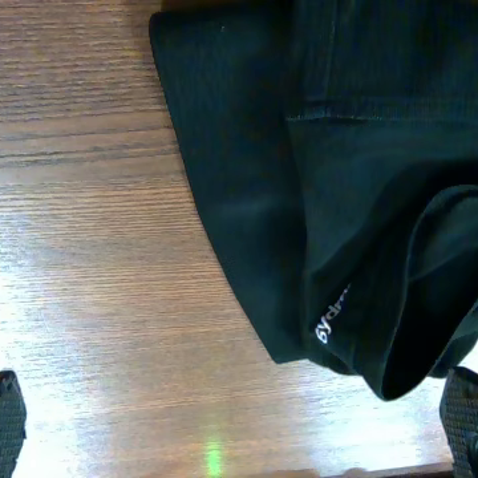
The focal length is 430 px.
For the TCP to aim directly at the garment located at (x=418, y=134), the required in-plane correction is 78 mm right and 32 mm up.
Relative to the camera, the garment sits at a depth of 181 mm.
